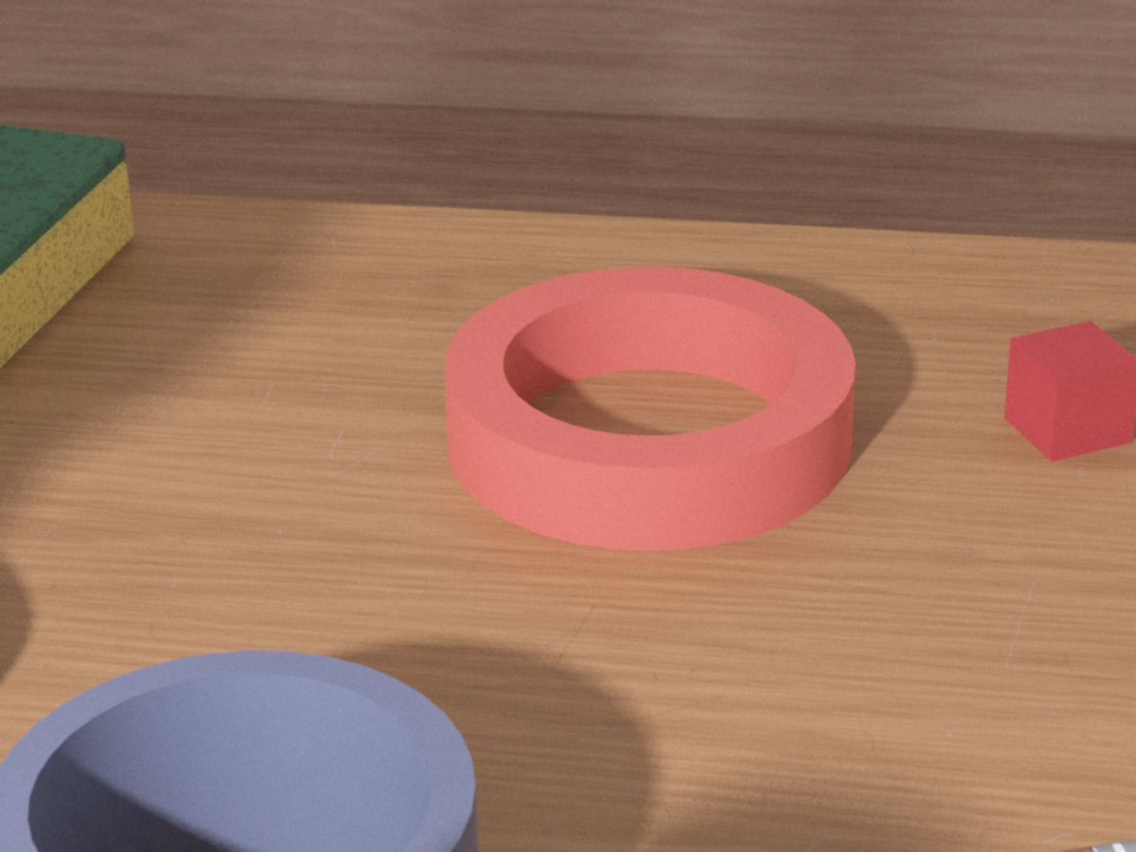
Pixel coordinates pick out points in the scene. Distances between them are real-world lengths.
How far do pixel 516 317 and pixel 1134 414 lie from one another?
0.164 meters

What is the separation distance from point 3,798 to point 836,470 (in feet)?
0.854

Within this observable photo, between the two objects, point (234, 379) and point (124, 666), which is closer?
point (124, 666)

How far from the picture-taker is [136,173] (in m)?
3.029

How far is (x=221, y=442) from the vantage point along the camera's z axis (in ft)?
2.402

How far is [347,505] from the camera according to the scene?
0.704m

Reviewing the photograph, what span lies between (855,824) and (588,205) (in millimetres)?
2375

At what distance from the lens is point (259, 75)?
10.454 ft

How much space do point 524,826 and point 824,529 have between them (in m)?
0.137

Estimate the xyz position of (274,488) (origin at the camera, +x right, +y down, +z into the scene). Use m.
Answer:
(-0.076, 0.016, 0.712)

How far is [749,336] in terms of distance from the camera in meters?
0.744

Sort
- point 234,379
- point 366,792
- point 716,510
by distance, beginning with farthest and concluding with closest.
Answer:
point 234,379 > point 716,510 > point 366,792

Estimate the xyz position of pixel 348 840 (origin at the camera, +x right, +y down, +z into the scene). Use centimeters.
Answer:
(-4.5, 8.5, 57.2)

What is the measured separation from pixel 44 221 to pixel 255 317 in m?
0.065

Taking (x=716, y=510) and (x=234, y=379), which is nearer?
(x=716, y=510)

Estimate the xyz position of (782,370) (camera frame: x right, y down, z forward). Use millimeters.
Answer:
(57, -15, 734)

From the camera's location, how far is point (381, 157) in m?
3.056

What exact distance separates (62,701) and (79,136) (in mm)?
242

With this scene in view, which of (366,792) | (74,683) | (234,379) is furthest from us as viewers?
(234,379)

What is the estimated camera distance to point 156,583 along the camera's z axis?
0.675 meters

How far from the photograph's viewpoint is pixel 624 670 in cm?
64.1

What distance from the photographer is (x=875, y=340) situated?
77.5cm

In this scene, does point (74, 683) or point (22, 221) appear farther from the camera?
point (22, 221)
